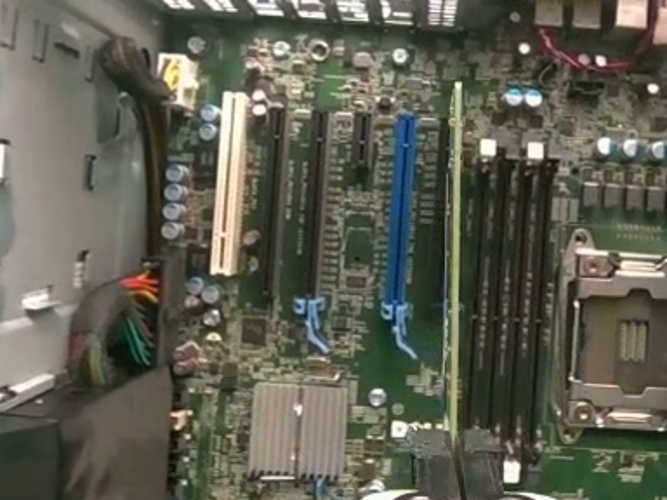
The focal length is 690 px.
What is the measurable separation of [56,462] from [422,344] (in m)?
0.165

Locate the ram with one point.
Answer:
[457,259]

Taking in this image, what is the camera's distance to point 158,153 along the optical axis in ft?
1.105

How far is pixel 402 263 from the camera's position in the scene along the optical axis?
321 millimetres

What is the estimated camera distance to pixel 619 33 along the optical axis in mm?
297

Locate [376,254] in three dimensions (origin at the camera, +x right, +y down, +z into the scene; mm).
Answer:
(21, 2, 333)

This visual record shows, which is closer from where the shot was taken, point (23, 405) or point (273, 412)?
point (23, 405)

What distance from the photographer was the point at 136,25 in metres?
0.311

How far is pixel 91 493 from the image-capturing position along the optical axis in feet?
0.829

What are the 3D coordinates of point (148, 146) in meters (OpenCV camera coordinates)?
(-0.087, -0.050, 0.334)

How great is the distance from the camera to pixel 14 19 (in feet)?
0.741

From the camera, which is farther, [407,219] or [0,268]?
[407,219]

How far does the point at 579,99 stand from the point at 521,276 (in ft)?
0.298

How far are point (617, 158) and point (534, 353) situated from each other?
0.335 feet

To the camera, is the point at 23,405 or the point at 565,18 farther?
the point at 565,18

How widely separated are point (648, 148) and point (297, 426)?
0.701 feet

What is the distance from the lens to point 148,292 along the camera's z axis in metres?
0.315

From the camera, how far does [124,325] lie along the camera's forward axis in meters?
0.310

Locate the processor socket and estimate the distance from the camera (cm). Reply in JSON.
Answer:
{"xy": [627, 342], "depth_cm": 31.7}
